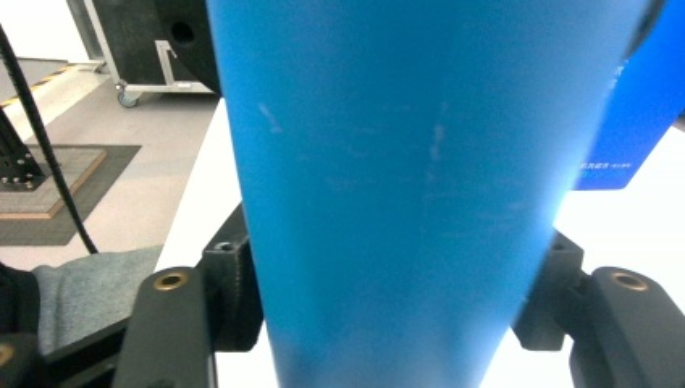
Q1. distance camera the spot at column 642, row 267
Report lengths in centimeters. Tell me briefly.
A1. I'd estimate 24.0 cm.

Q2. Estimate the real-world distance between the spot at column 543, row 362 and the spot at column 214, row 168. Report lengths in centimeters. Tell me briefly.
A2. Roughly 27.9 cm.

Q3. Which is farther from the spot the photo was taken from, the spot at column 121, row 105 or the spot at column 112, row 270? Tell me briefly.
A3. The spot at column 121, row 105, by depth.

